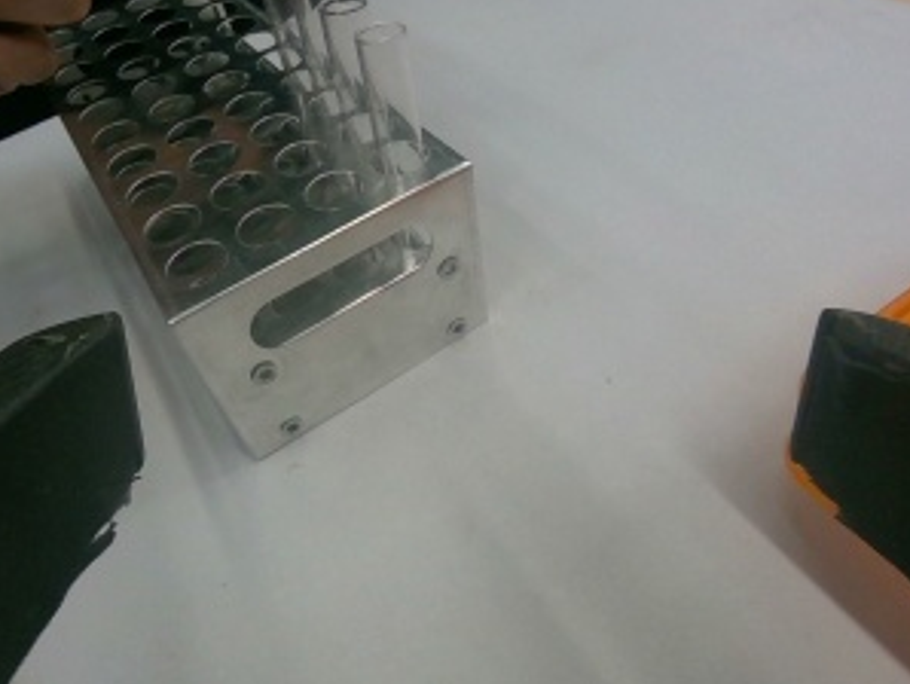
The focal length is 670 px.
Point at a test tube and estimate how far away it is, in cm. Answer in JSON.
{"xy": [383, 38], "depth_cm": 18.5}
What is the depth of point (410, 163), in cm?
20.6
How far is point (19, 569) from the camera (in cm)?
6.3
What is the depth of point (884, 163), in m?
0.28
